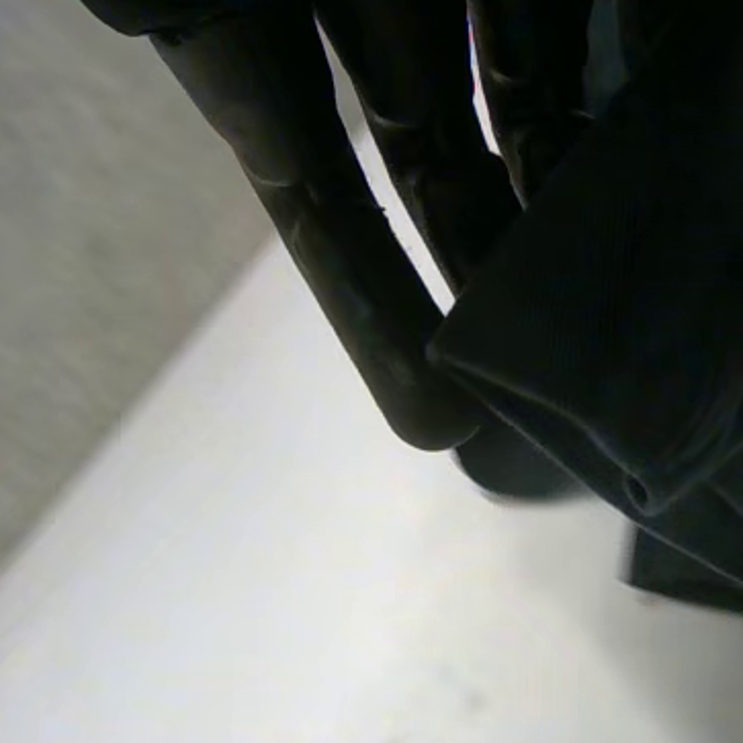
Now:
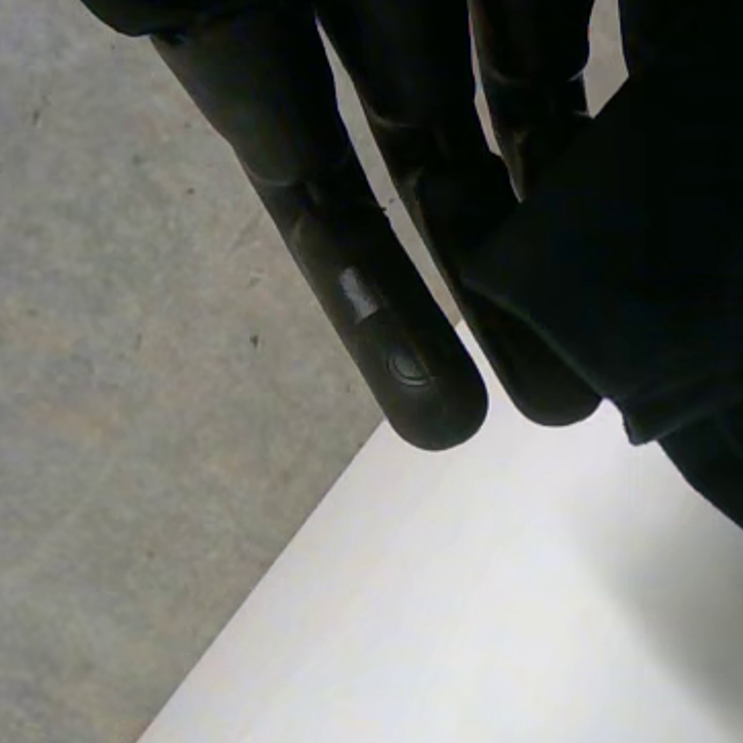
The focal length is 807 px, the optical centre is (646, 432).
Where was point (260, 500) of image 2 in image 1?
[103, 379]
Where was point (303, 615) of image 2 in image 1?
[151, 453]
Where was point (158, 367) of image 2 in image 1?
[13, 269]
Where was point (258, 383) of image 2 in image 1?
[100, 286]
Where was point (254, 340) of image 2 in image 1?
[96, 252]
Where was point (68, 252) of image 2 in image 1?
out of view
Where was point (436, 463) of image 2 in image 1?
[252, 343]
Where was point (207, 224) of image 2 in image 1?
[53, 157]
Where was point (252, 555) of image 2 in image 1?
[97, 423]
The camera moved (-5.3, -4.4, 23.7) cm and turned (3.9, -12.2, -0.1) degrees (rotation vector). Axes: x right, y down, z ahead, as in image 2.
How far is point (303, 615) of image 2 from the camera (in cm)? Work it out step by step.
Same point in image 1: (151, 453)
Lens distortion: small
With the camera's turn undone = (151, 453) rotated by (-3.9, 12.2, 0.1) degrees = (362, 503)
Parallax in y = 503 - 615 = -112 px
Pixels from centre = 503 - 432 = 71 px
Depth = (focal length × move down - pixels from centre × move ahead) / parallax = (807 × (-4.4) - 71 × 23.7) / (-112) = (-3550.8 - 1682.7) / (-112) = -5233.5 / (-112) = 46.7 cm
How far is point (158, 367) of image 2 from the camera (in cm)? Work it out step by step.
Same point in image 1: (13, 269)
Lens distortion: too large to triangulate
Depth by eye ≈ 50.6 cm
